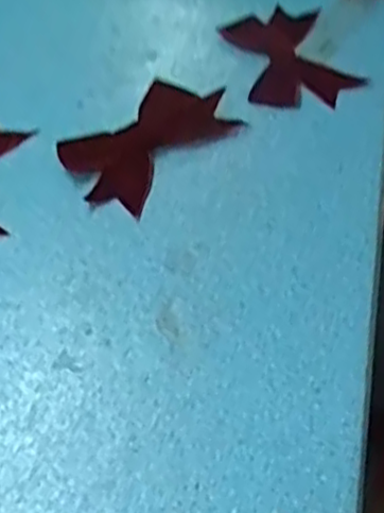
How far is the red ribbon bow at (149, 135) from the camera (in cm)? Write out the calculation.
Endpoints: (83, 175), (221, 88)
Actual span ≈ 12.1 cm
Span in the image = sqrt((221 - 83)^2 + (175 - 88)^2) = 163 px
Focal length ≈ 760 px
Distance = focal length * actual span / span in the image = 760 * 12.1 / 163 = 56.4 cm
